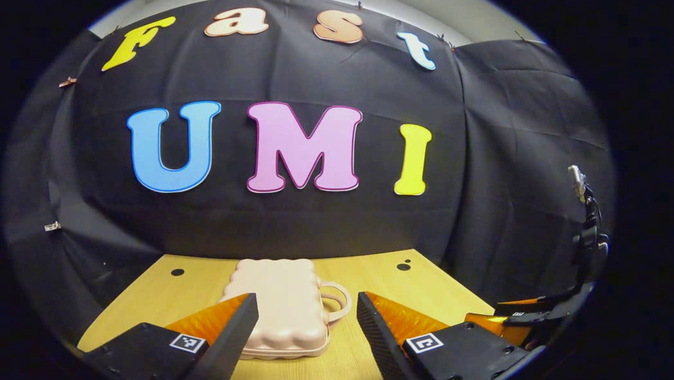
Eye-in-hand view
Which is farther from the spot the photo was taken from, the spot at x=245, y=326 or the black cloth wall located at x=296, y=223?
My answer is the black cloth wall located at x=296, y=223.
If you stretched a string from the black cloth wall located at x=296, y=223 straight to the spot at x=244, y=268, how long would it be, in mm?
About 250mm.
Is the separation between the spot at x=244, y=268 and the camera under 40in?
Yes
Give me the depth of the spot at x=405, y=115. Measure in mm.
Around 713mm.
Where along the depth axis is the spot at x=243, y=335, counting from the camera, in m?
It's about 0.09m away.
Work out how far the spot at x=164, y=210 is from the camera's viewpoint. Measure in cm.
That's 50cm.
